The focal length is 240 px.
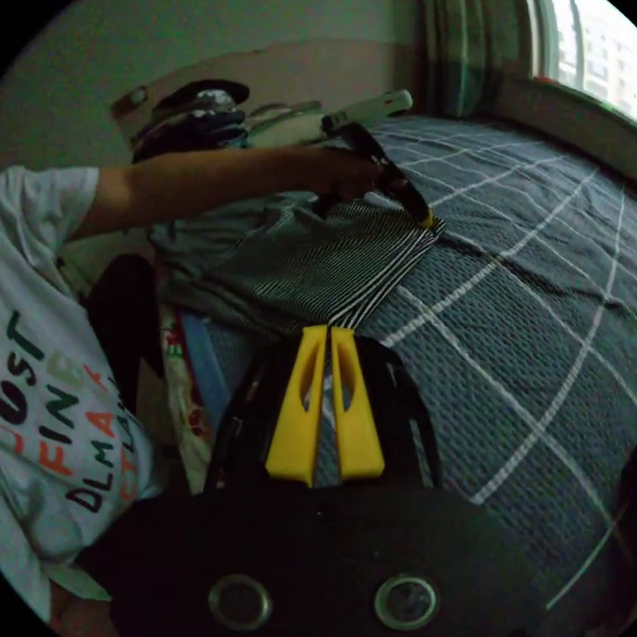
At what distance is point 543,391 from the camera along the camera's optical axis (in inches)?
10.63

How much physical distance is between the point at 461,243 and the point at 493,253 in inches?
3.22

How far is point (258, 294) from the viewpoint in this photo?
1.528 ft

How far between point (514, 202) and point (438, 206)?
31.7 centimetres

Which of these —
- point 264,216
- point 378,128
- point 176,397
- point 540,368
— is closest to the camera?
point 540,368

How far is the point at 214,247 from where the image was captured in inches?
25.97

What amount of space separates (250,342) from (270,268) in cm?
17.6

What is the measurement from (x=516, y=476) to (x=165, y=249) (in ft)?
3.465

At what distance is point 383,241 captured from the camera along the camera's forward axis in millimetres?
504

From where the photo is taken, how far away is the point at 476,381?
1.048ft

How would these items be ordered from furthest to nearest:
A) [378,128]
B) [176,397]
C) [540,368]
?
[378,128] → [176,397] → [540,368]

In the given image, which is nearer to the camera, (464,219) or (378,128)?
(464,219)

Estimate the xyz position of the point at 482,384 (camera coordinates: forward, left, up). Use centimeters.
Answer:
(31.3, -26.3, -10.4)

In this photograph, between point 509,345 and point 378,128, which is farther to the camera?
point 378,128

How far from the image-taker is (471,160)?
0.831 meters

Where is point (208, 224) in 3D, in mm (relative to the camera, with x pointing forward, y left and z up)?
(753, 389, 331)

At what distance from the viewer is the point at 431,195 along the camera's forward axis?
2.168 feet

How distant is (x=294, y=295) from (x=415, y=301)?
233 millimetres

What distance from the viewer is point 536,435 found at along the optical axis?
0.235 metres

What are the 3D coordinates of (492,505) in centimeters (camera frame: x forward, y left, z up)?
(20.2, -23.5, -25.6)

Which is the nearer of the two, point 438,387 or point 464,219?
point 438,387

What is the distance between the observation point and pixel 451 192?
657 mm

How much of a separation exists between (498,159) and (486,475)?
4.563ft
